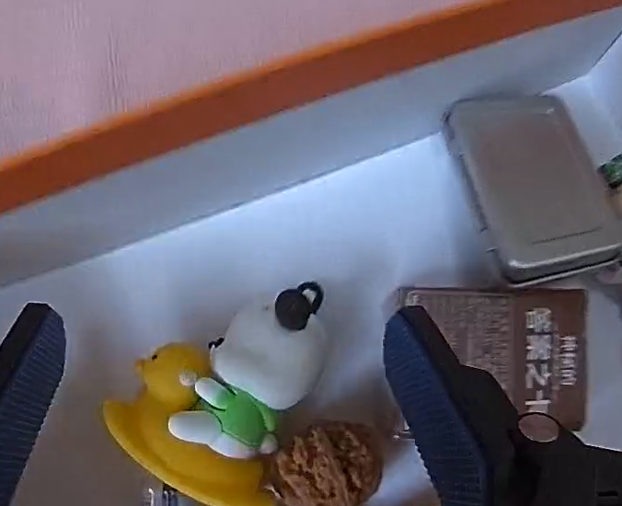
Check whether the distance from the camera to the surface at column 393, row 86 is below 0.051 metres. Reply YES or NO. NO
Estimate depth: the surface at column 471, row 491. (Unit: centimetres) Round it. 8 centimetres
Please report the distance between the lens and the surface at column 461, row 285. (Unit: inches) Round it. 6 inches
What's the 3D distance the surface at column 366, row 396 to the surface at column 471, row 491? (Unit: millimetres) 72 millimetres
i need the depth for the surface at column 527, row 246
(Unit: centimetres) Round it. 13 centimetres
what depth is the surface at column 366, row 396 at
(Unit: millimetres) 151 millimetres
